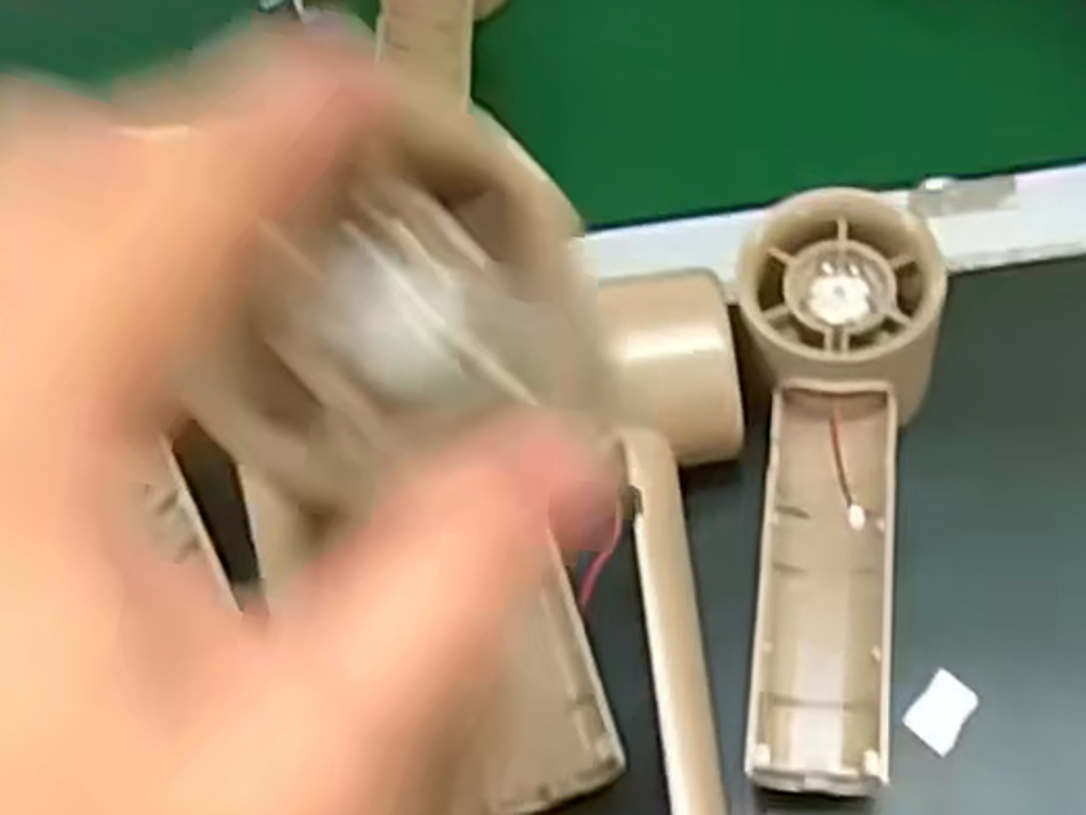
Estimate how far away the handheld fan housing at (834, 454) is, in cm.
35.2
